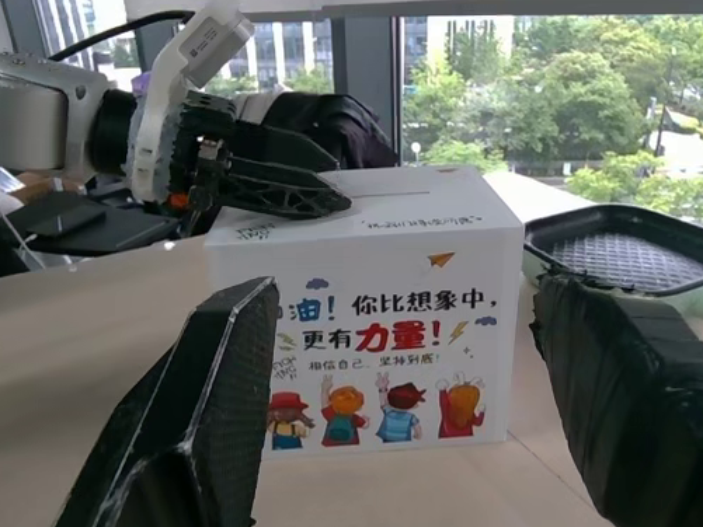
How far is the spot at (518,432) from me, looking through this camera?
The z-distance from the camera to the spot at (518,432) is 33.3 cm.

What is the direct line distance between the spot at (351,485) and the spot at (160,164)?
Measured point to point, the spot at (351,485) and the spot at (160,164) are 19.9 cm apart.

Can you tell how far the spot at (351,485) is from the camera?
The camera's distance to the spot at (351,485) comes out to 30.8 cm.

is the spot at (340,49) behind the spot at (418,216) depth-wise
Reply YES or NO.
YES.

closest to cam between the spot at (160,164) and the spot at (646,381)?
In the comparison between the spot at (160,164) and the spot at (646,381), the closer to the camera is the spot at (646,381).

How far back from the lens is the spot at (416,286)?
The camera's distance to the spot at (416,286) comes out to 27.3 cm.

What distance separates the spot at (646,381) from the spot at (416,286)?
The vector from the spot at (646,381) to the spot at (416,286) has a length of 20.7 cm.

